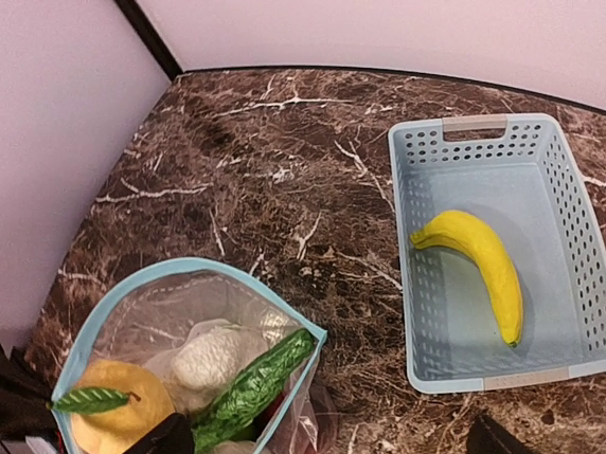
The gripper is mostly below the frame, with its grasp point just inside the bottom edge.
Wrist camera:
Operator: If you want to line up with the limp bag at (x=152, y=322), is it a left or a right move?
Robot: left
Operator: what's the forward distance to the green cucumber at (x=260, y=381) from the fingertips along the gripper's axis
(in millimetres) Just the number.
Robot: 83
Operator: Would the banana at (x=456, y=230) remain out ahead of the end effector after it moves 600 mm forward? True or false?
Robot: False
Operator: How far forward along the gripper's pointing direction does the limp bag sit relative to the gripper's fingertips? (in millimetres) Just the number.
Robot: 111
Operator: In this picture, the green cucumber at (x=260, y=381) is left of the gripper or right?
Robot: left
Operator: With respect to the gripper, is the banana located on the left or on the right?
Robot: right
